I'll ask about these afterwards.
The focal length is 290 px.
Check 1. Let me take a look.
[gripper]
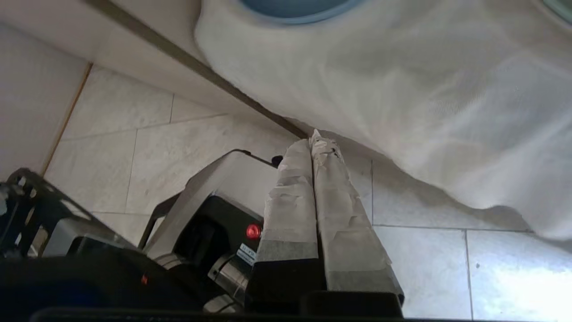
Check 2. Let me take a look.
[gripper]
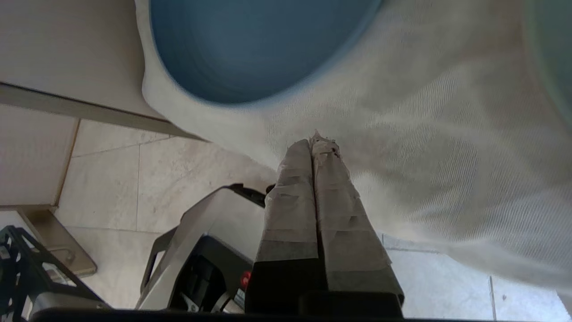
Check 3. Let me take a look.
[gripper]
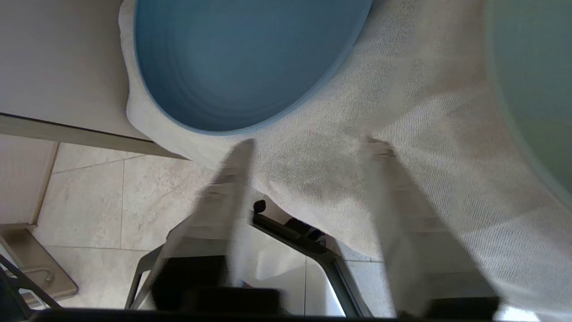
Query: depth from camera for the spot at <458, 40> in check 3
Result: 13.1 cm
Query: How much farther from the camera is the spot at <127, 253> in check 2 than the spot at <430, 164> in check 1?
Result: 83.5 cm
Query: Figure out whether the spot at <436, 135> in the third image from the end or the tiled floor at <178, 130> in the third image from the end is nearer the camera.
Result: the spot at <436, 135> in the third image from the end
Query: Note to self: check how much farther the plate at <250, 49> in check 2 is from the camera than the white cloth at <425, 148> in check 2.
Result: 6.7 cm
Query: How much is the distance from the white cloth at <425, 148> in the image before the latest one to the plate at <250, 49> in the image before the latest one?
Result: 13.9 cm
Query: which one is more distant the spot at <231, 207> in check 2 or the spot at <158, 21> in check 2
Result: the spot at <231, 207> in check 2
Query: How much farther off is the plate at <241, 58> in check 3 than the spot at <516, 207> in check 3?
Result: 9.8 cm
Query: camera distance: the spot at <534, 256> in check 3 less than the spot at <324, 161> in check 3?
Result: yes
